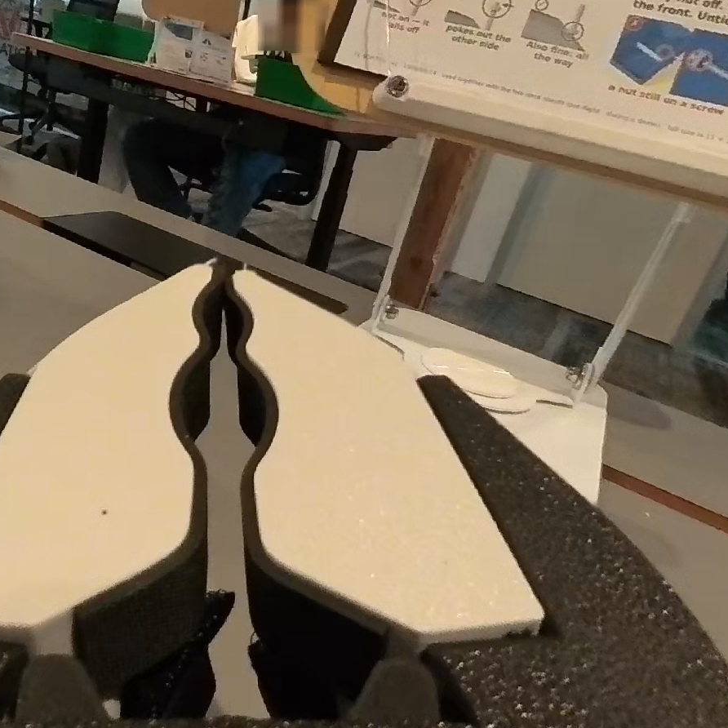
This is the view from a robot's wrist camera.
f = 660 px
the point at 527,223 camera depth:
382.2 cm
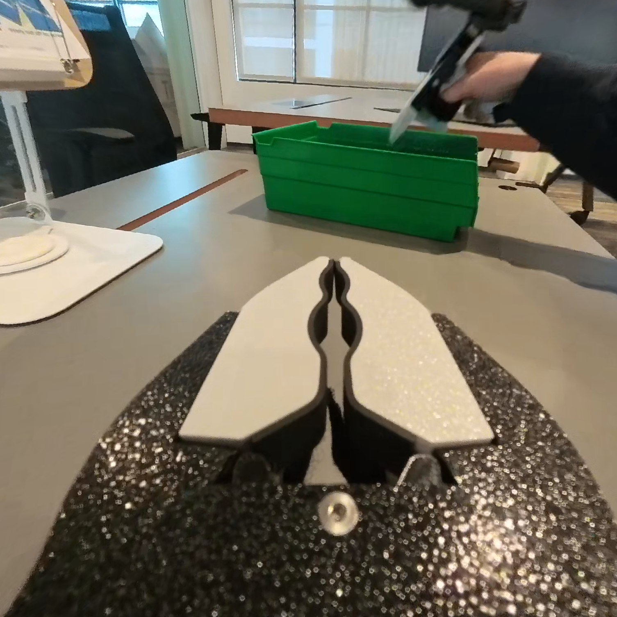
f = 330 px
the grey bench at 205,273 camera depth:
33.5 cm
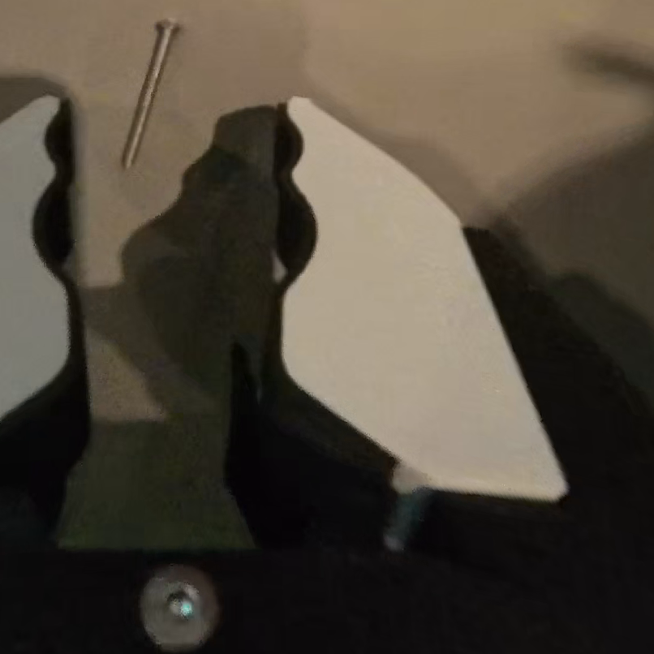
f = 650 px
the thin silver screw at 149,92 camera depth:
13.9 cm
